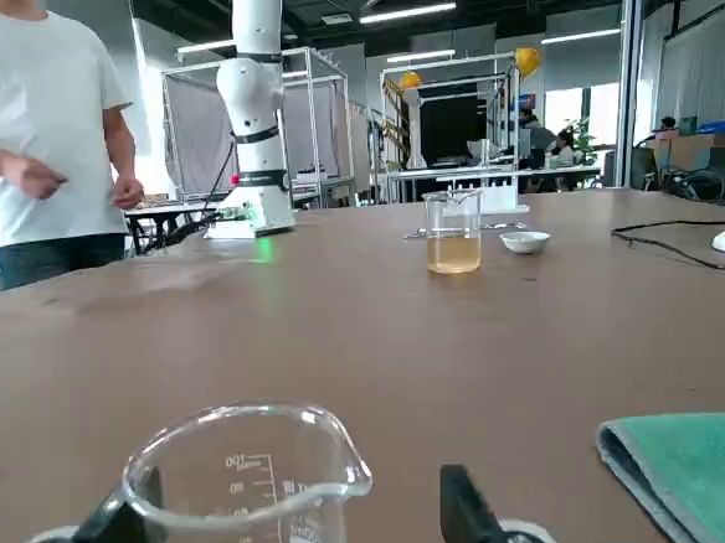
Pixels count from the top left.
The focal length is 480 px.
How far does the hand need to go straight ahead to be even with the green cloth at x=666, y=458? Round it.
around 5 cm
lateral delta fingertips to the green cloth at x=666, y=458
Round it.
right by 15 cm
